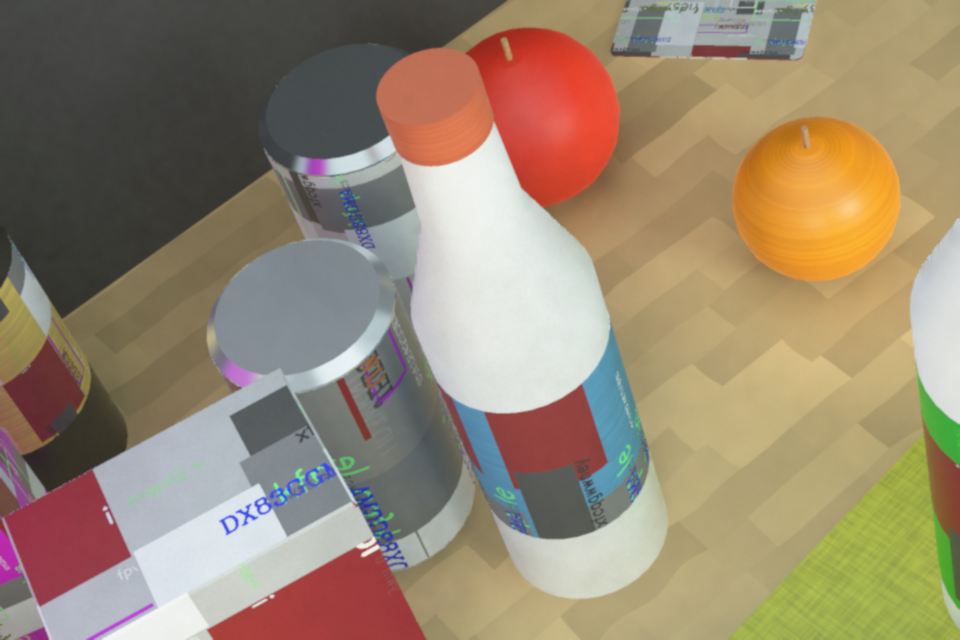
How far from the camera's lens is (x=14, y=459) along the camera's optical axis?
2.280ft

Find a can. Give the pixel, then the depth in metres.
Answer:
(352, 385), 0.658 metres

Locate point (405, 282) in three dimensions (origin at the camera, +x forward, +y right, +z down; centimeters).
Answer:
(75.8, -2.8, -1.4)

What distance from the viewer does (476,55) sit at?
2.651 ft

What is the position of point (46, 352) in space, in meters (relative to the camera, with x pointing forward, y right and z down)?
(0.750, -0.162, 0.012)

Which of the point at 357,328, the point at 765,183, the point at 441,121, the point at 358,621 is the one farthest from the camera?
the point at 765,183

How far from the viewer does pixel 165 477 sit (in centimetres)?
59.6

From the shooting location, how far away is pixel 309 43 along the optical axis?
86.6 centimetres

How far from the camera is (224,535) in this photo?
57.8 centimetres

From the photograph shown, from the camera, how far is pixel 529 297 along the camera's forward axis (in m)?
0.603

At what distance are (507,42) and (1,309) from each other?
8.77 inches

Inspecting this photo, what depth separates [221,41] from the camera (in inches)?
32.92

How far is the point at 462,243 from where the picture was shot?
0.590m

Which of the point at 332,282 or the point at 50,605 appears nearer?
the point at 50,605

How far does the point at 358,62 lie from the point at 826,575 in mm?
251

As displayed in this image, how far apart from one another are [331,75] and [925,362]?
0.883 feet

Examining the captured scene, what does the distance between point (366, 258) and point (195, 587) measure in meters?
0.151

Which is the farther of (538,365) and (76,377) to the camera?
(76,377)
